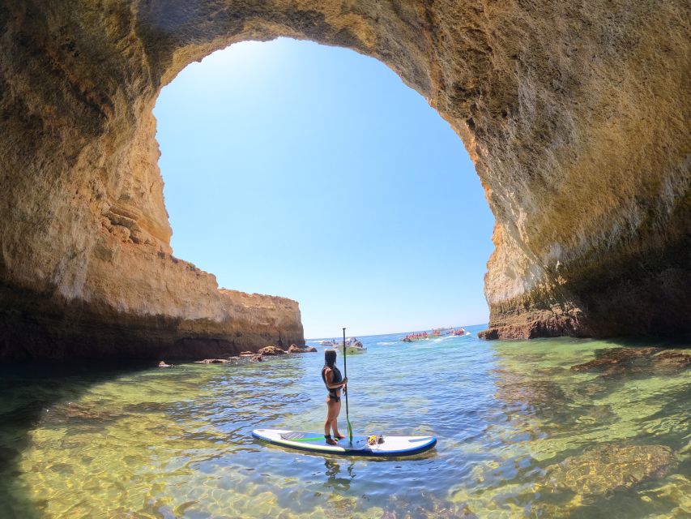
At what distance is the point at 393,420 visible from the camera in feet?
22.0

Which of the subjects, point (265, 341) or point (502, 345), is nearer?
point (502, 345)

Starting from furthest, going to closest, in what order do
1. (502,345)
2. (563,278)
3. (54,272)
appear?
(502,345)
(563,278)
(54,272)

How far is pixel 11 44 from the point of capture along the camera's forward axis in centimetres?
757

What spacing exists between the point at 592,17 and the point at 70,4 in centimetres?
1006

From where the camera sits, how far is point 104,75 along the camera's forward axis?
9.19 m

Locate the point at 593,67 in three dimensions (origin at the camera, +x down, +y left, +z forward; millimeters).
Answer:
(-3647, -4718, 7168)

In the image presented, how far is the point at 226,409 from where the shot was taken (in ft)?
25.8

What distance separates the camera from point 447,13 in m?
7.90

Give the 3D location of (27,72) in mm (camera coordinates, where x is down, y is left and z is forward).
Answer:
(-3943, 6723, 7953)

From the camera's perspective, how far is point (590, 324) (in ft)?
46.1

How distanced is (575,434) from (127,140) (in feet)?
43.1

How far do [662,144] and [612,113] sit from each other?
44.8 inches

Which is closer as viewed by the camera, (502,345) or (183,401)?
(183,401)

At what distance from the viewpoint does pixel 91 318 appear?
13.2m

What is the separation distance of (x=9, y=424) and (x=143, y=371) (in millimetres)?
7801

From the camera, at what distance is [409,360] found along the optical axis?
20.3 m

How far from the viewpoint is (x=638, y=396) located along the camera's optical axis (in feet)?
18.6

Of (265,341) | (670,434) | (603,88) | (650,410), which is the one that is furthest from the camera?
(265,341)

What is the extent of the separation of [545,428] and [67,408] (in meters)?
8.14

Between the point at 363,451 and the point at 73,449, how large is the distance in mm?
3787

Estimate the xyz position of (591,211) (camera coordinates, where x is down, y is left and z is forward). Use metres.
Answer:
(-1.29, -6.59, 10.08)
